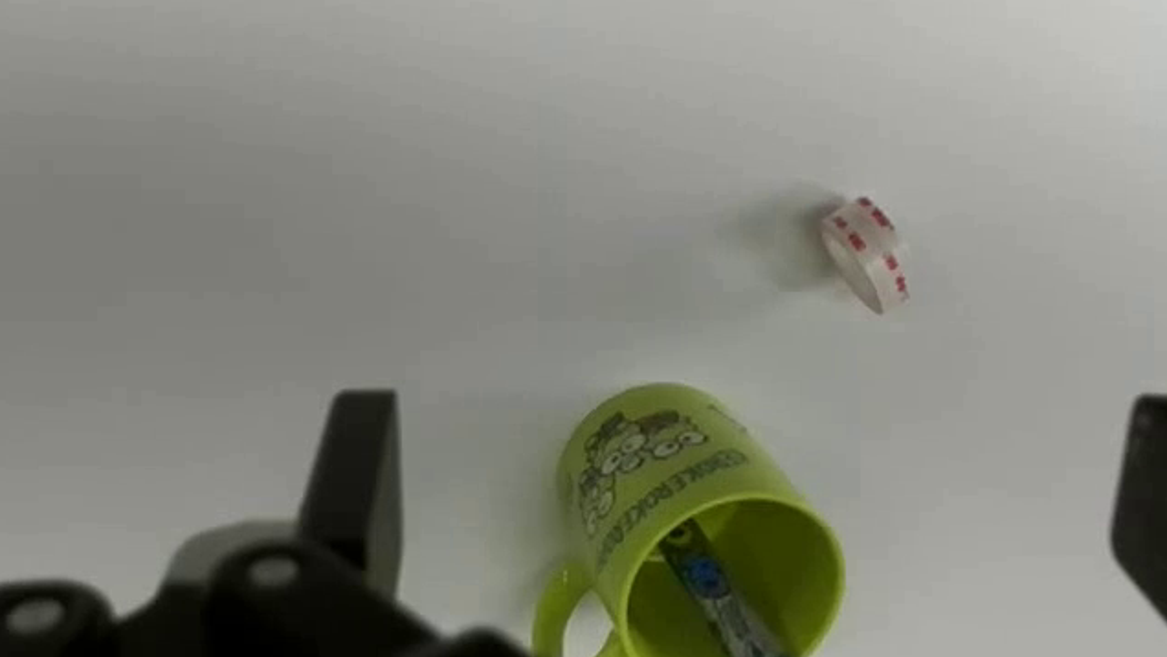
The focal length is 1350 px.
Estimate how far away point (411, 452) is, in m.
0.54
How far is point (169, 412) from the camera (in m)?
0.51
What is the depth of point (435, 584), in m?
0.56
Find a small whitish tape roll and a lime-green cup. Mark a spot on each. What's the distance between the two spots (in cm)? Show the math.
Small whitish tape roll: at (863, 237), depth ≈ 50.9 cm
Lime-green cup: at (659, 467), depth ≈ 49.4 cm
Offset in the image plane ≈ 11.6 cm
Depth offset = 50.9 − 49.4 = 1.5 cm
Total distance = √(offset in the image plane² + depth offset²) = √(11.6² + 1.5²) = 11.7 cm
